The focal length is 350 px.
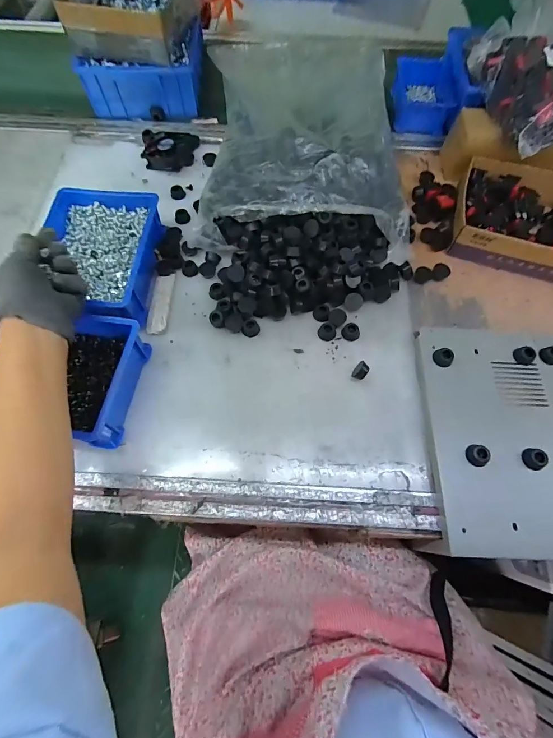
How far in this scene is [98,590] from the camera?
89.4 centimetres

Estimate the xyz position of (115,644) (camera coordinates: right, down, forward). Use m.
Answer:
(-0.405, 0.693, 0.882)

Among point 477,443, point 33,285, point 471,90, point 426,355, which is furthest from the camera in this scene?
point 471,90

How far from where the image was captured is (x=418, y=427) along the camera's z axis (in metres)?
0.429

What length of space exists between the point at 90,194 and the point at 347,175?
1.224ft

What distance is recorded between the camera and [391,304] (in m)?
0.495

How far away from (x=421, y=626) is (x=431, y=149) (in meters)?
0.725

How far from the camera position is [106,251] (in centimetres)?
49.5

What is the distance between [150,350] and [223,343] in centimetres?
9.6

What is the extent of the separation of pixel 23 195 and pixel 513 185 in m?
0.790

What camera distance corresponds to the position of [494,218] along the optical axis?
52.1cm

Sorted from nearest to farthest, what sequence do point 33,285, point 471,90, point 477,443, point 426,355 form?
point 33,285, point 477,443, point 426,355, point 471,90

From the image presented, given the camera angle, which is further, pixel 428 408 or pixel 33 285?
pixel 428 408

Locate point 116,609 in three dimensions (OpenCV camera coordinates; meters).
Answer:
(-0.418, 0.629, 0.916)

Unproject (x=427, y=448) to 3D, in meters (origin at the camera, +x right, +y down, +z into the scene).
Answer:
(0.180, 0.095, 0.417)

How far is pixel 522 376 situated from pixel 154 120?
2.449 feet

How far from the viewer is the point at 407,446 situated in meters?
0.421

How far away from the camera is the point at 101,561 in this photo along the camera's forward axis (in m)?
0.923

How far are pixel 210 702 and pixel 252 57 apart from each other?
3.119 ft

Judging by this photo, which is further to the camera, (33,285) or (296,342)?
(296,342)

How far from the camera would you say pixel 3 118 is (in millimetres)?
655

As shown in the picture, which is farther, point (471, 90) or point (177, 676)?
point (471, 90)

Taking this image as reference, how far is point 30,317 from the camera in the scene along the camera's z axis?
324 mm
